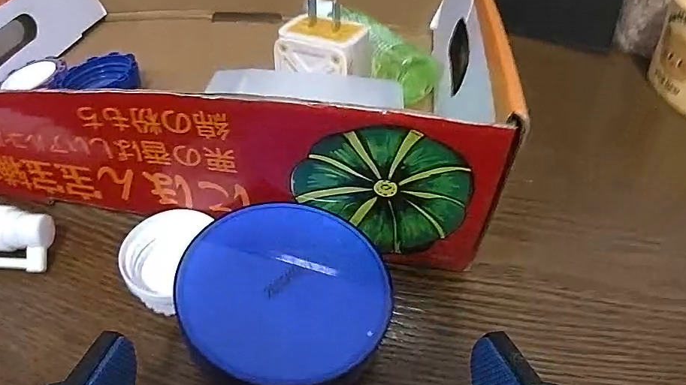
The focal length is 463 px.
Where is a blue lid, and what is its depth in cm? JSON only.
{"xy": [285, 291], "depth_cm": 13.3}
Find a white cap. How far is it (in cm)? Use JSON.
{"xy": [154, 257], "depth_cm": 16.0}
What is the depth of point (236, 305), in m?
0.13
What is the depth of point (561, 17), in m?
0.31
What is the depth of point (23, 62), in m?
0.28
